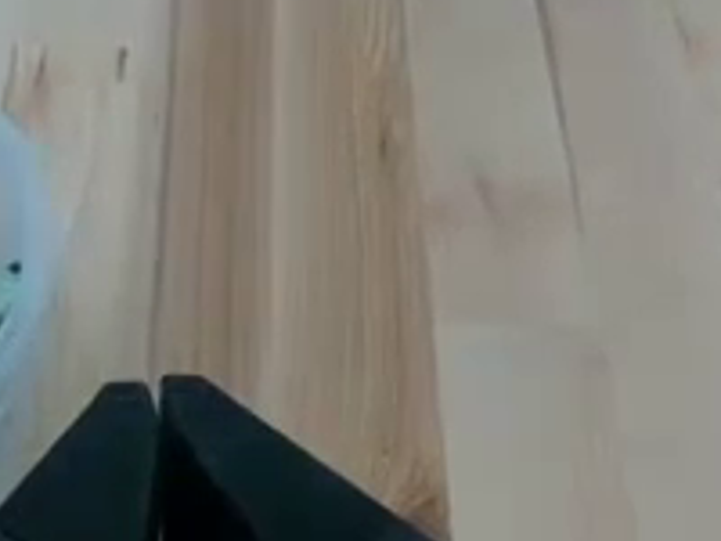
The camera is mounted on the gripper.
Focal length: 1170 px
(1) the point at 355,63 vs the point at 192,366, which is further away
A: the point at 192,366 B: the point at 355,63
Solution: B
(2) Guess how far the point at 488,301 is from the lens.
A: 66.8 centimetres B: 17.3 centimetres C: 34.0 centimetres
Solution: C
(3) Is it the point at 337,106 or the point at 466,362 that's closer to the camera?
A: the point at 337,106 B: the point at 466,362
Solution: B
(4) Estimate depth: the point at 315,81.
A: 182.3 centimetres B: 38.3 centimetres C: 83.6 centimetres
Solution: B
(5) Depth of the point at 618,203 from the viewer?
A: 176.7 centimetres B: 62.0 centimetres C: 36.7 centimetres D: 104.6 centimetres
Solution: C
